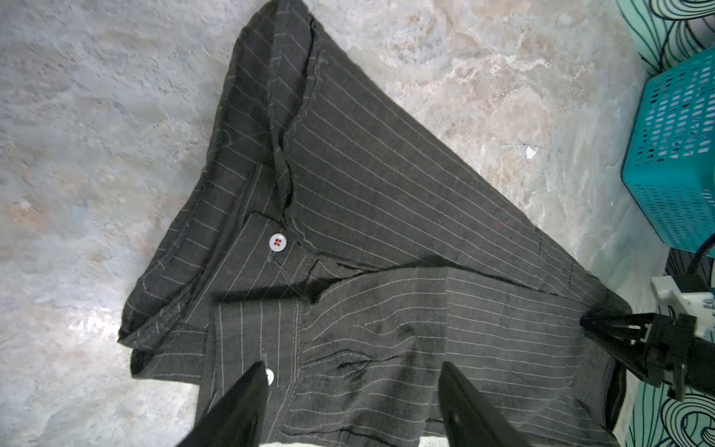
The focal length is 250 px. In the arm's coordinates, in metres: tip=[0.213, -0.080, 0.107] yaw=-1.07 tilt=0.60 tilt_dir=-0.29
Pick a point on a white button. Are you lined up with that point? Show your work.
White button: at (276, 243)
Going straight down, the gripper lands at: (294, 300)
Offset right in the picture ≈ -0.010 m
Offset up in the picture ≈ 0.038 m
Picture right, in the arm's axes = (cos(yaw), sin(yaw)) = (cos(-1.07), sin(-1.07)) = (0.480, -0.877)
Picture up, in the arm's axes = (-sin(yaw), cos(yaw)) = (0.877, 0.480)
Move = offset right × picture right + offset up × picture up = -0.010 × (0.480, -0.877) + 0.038 × (0.877, 0.480) = (0.029, 0.027) m
Goal = tip + move = (0.213, -0.080) + (0.029, 0.027) = (0.242, -0.053) m
Distance to move = √(0.029² + 0.027²) = 0.040 m
Lined up (within 0.02 m)? 0.040 ≥ 0.02, so no
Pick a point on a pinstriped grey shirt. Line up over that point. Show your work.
Pinstriped grey shirt: at (415, 275)
Going straight down, the gripper lands at: (294, 300)
Offset right in the picture ≈ 0.111 m
Offset up in the picture ≈ 0.004 m
Picture right, in the arm's axes = (cos(yaw), sin(yaw)) = (cos(-1.07), sin(-1.07)) = (0.480, -0.877)
Picture up, in the arm's axes = (-sin(yaw), cos(yaw)) = (0.877, 0.480)
Move = offset right × picture right + offset up × picture up = 0.111 × (0.480, -0.877) + 0.004 × (0.877, 0.480) = (0.057, -0.095) m
Goal = tip + move = (0.213, -0.080) + (0.057, -0.095) = (0.270, -0.175) m
Distance to move = √(0.057² + (-0.095)²) = 0.111 m
Lined up before moving (within 0.02 m)? 0.111 ≥ 0.02, so no
